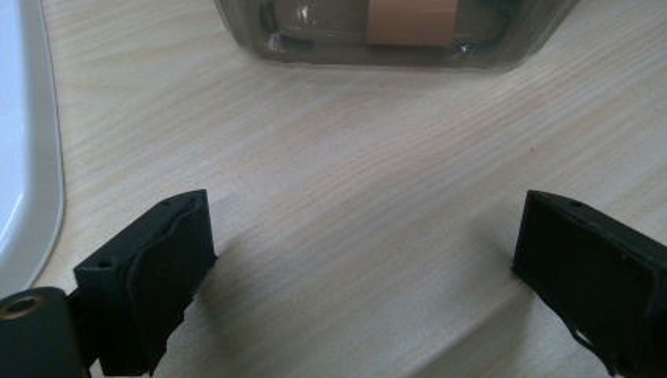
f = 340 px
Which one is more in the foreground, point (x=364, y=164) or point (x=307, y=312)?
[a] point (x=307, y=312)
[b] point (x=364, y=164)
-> a
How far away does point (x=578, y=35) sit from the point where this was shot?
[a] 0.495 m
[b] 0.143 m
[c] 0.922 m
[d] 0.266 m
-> b
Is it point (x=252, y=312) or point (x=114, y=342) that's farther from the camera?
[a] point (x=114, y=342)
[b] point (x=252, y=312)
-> b
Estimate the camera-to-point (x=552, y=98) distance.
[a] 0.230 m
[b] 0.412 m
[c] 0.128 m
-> c
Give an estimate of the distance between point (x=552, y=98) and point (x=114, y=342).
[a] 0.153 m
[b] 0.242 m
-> a
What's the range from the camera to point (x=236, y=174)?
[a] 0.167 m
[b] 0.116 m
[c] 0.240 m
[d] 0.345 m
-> b
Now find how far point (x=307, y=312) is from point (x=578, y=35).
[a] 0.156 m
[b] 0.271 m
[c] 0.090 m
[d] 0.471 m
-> a
